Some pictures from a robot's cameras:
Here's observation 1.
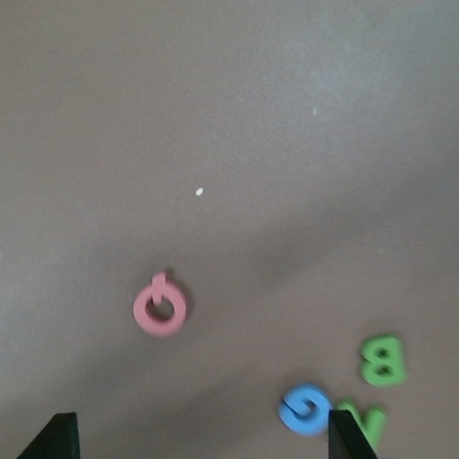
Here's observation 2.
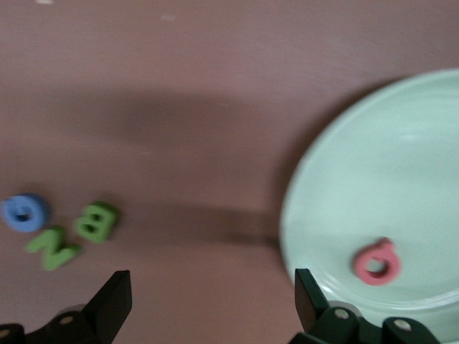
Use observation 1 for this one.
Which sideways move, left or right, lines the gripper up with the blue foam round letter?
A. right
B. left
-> A
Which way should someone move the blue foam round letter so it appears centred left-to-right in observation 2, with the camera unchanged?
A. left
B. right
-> B
